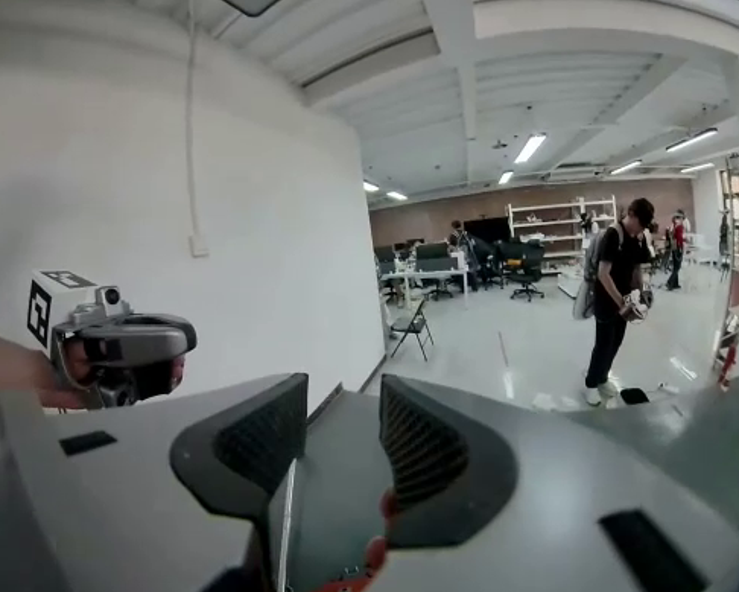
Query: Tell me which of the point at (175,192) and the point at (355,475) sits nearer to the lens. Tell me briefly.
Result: Should be the point at (175,192).
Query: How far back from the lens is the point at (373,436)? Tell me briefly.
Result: 1.46 m, roughly.
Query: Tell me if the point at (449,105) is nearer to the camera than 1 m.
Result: no
